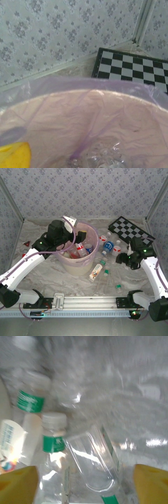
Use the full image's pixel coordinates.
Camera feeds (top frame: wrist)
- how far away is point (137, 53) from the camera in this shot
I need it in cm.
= 76.6
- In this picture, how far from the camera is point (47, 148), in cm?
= 22.8
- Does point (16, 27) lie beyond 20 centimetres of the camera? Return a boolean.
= True
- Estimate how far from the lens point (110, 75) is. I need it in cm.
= 57.1
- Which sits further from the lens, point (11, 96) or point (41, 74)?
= point (41, 74)
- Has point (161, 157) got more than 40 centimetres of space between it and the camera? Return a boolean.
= False
